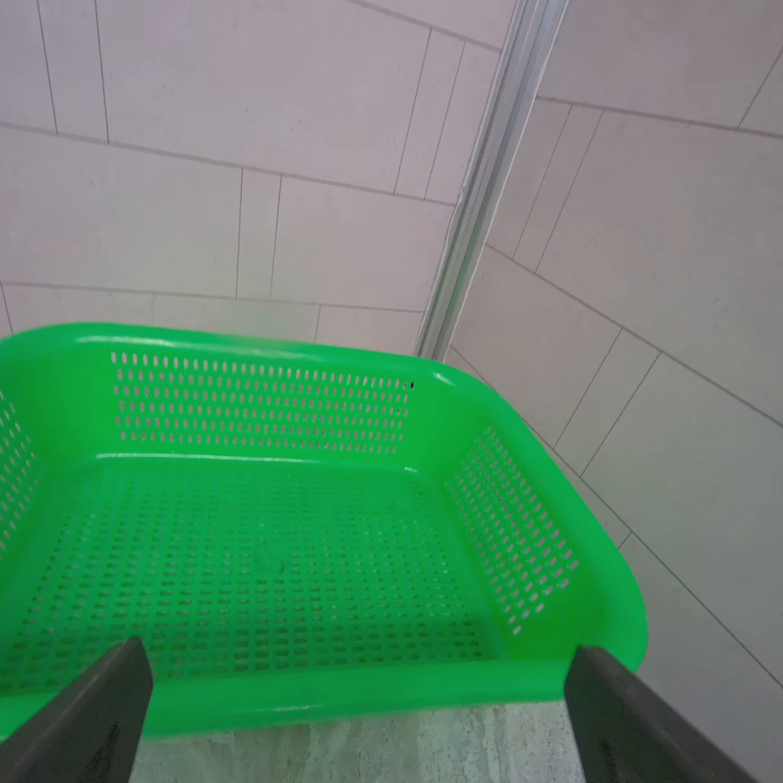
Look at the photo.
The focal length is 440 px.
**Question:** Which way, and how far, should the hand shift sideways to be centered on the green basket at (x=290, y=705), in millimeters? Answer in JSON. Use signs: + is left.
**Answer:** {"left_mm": 25}

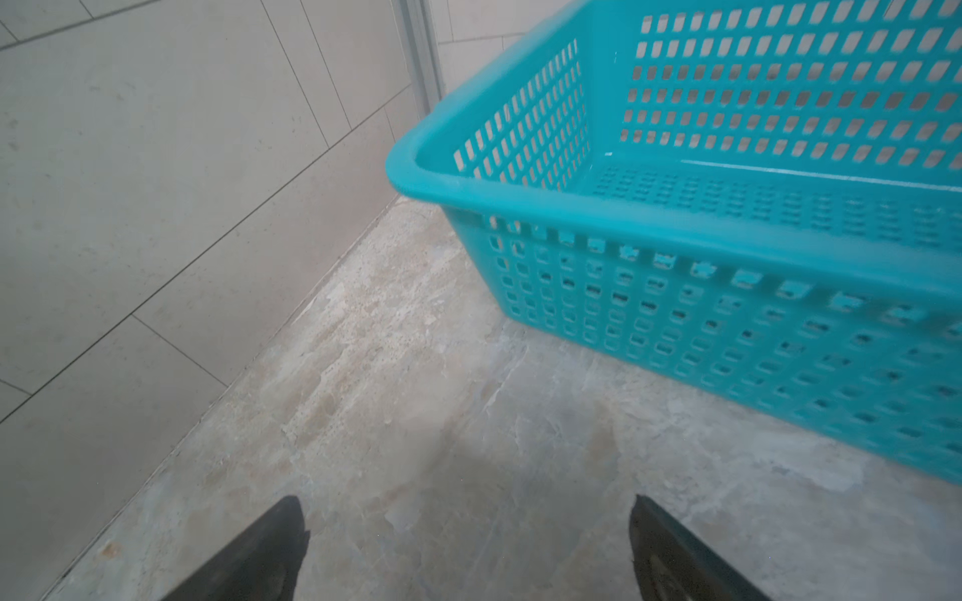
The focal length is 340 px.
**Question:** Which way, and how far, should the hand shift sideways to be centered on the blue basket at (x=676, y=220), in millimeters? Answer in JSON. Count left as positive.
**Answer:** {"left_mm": -58}

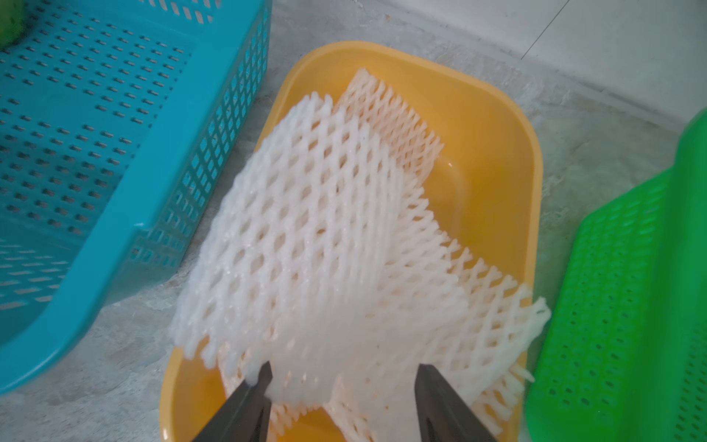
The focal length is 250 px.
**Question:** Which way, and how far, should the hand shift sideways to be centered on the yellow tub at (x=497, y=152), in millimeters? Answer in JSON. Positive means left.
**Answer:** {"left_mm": -109}

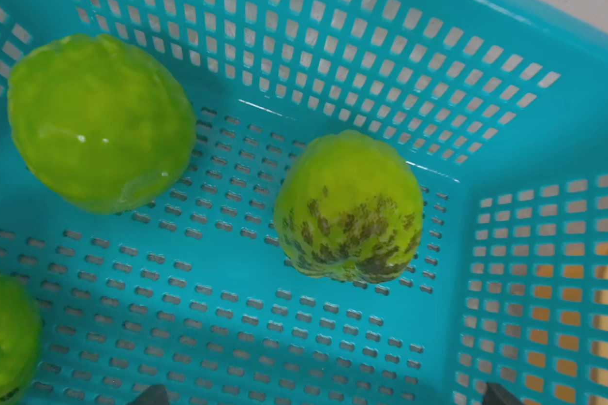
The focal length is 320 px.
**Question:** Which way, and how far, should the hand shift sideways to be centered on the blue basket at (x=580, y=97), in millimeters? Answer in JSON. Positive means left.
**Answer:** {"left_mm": -125}

